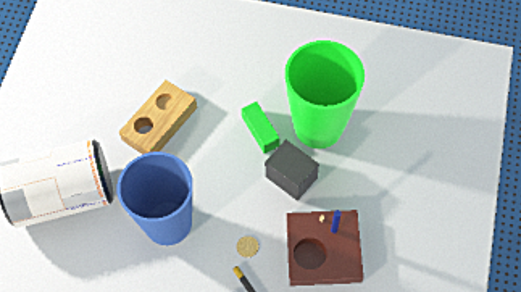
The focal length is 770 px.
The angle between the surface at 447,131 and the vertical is 90°.
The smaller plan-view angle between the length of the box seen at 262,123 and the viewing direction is 26°.
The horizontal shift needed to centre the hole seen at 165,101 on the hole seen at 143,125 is 4 cm.
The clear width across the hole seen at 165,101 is 2 cm.
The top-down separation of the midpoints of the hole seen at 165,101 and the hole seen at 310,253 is 25 cm.
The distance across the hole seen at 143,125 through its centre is 2 cm.
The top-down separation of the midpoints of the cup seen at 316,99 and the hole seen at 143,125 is 20 cm.
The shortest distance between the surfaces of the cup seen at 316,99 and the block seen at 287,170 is 2 cm.
